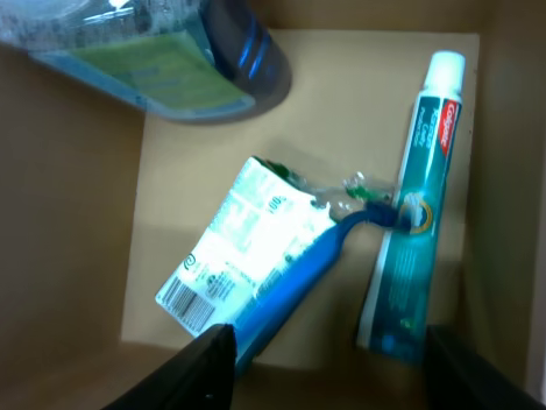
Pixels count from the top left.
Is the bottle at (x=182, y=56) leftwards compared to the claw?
yes
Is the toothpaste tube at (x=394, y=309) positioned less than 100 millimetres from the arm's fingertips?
yes
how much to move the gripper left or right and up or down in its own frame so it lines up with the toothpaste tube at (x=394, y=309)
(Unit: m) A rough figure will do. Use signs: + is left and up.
-0.03, -0.04
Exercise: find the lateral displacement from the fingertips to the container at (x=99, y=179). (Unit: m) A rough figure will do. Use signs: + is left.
0.11
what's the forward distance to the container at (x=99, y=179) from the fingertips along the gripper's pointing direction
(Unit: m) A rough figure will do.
0.10
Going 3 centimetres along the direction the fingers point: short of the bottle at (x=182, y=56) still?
yes
